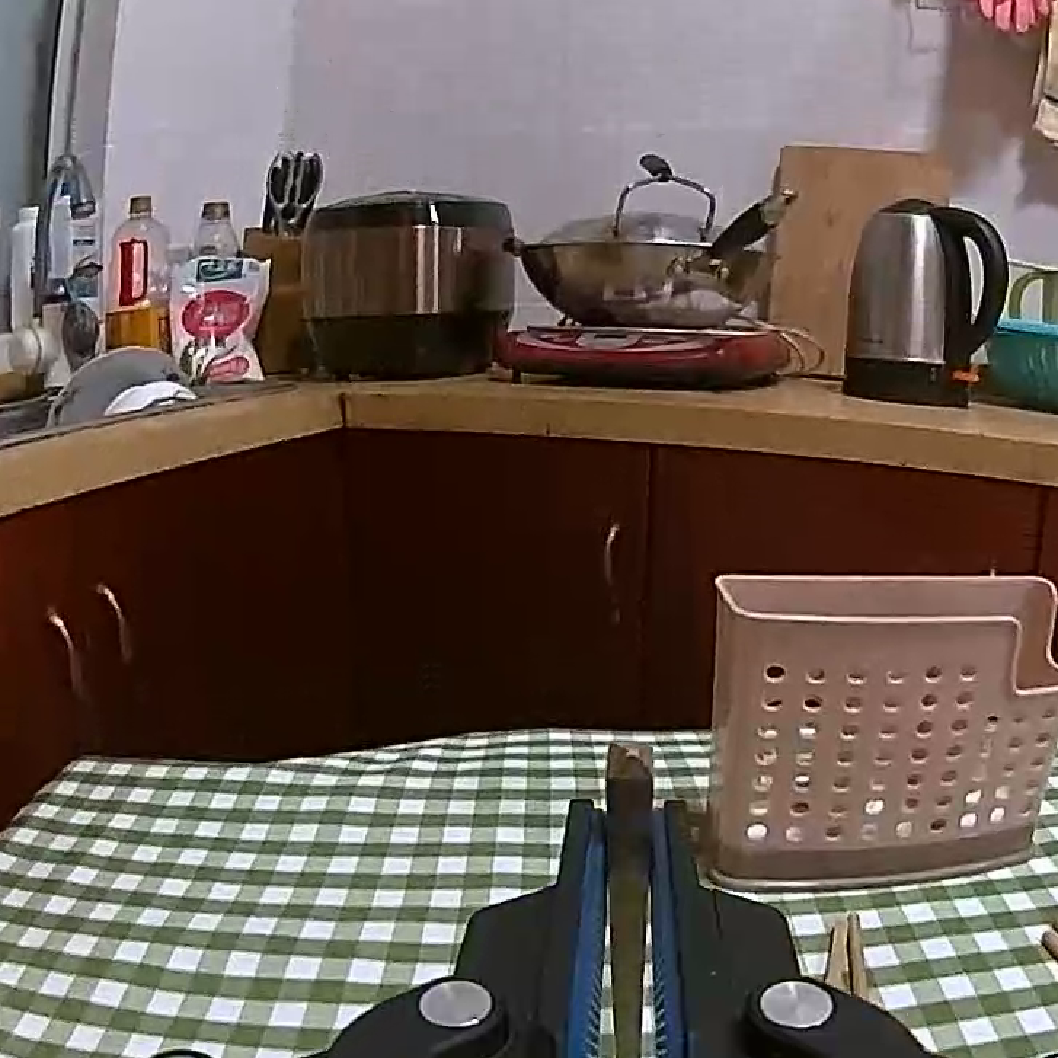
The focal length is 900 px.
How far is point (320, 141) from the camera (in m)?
1.453
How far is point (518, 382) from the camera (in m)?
1.009
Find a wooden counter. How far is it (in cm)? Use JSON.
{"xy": [776, 414], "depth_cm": 78.2}
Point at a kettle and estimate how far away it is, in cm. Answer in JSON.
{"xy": [921, 297], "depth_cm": 90.7}
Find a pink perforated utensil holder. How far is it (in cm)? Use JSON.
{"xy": [885, 748], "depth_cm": 41.0}
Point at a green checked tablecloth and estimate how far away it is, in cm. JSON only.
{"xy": [194, 952], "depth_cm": 35.6}
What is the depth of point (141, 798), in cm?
47.7
